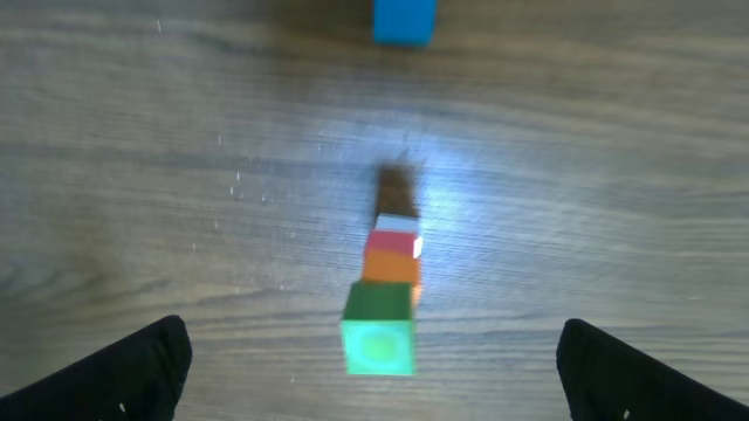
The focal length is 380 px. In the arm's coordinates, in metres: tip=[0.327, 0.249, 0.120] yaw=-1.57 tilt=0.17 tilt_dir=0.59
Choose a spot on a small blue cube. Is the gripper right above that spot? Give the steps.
Small blue cube: pixel (404, 19)
Spot straight below the gripper: (398, 186)
Error right in the image ≈ 0.000 m
Error up in the image ≈ 0.086 m
Image right, in the arm's axes = (cos(yaw), sin(yaw)) = (cos(-1.57), sin(-1.57)) = (0.001, -1.000)
Image up, in the arm's axes = (-sin(yaw), cos(yaw)) = (1.000, 0.001)
Move = error right · image right + error up · image up = 0.000 · (0.001, -1.000) + 0.086 · (1.000, 0.001) = (0.086, 0.000) m
New position = tip + move = (0.327, 0.249) + (0.086, 0.000) = (0.413, 0.249) m
Length of the move = √(0.086² + 0.000²) = 0.086 m
Lined up (within 0.02 m)? 0.086 ≥ 0.02, so no
